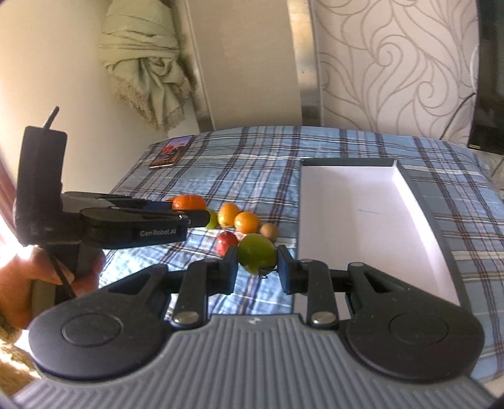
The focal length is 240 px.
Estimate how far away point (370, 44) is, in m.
0.471
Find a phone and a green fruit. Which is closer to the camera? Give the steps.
Phone: at (172, 151), depth ~ 58.7 cm
Green fruit: at (257, 253), depth ~ 13.6 cm
Comparison: 13.6 < 58.7
Closer: green fruit
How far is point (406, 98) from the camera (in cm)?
52.0
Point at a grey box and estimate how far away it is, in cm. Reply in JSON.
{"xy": [419, 201], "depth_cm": 26.5}
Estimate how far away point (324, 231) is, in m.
0.297
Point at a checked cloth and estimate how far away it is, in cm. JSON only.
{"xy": [252, 158], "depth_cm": 49.7}
